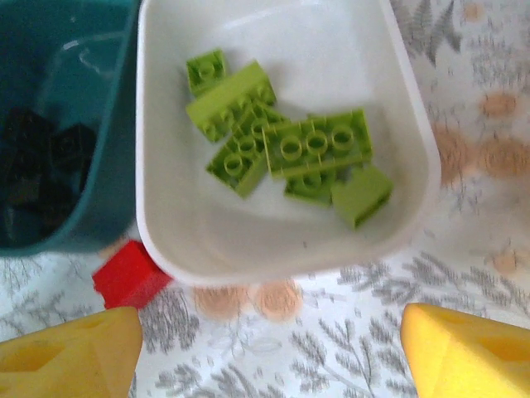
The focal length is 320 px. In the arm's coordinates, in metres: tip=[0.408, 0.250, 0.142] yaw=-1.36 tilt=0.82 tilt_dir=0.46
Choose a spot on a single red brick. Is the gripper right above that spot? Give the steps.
Single red brick: pixel (131, 275)
Spot straight below the gripper: (320, 319)
Error right in the picture ≈ -0.118 m
Error up in the picture ≈ 0.029 m
Picture right, in the arm's axes = (cos(yaw), sin(yaw)) = (cos(-1.36), sin(-1.36)) = (0.209, -0.978)
Picture up, in the arm's axes = (-sin(yaw), cos(yaw)) = (0.978, 0.209)
Move = error right · picture right + error up · picture up = -0.118 · (0.209, -0.978) + 0.029 · (0.978, 0.209) = (0.004, 0.121) m
New position = tip + move = (0.408, 0.250) + (0.004, 0.121) = (0.412, 0.371) m
Length of the move = √(0.004² + 0.121²) = 0.121 m
Lined up (within 0.02 m)? 0.121 ≥ 0.02, so no
